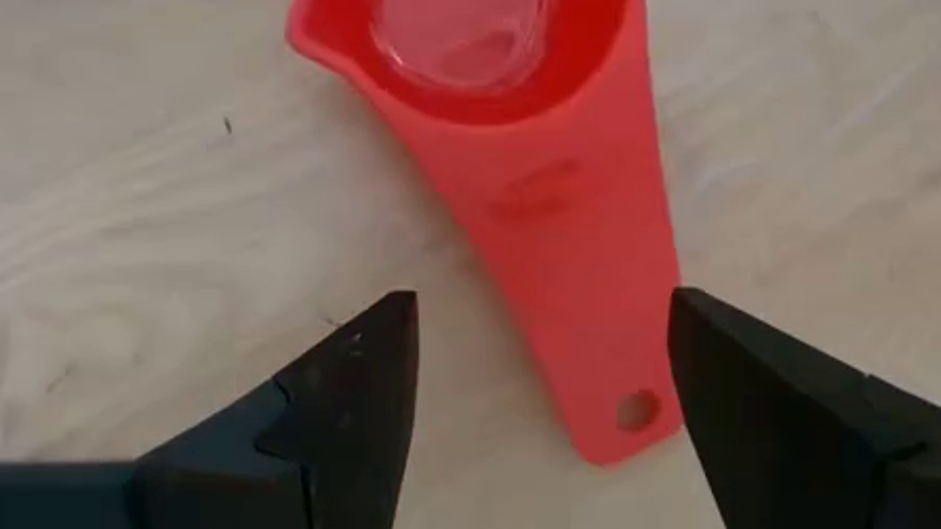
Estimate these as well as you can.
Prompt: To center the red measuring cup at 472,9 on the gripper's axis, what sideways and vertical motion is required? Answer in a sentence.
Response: Aligning the claw with the red measuring cup at 472,9 in the gripper frame takes 11 millimetres to the left and 45 millimetres up.

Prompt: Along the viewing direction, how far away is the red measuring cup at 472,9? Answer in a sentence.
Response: The red measuring cup at 472,9 is at a depth of 143 millimetres.

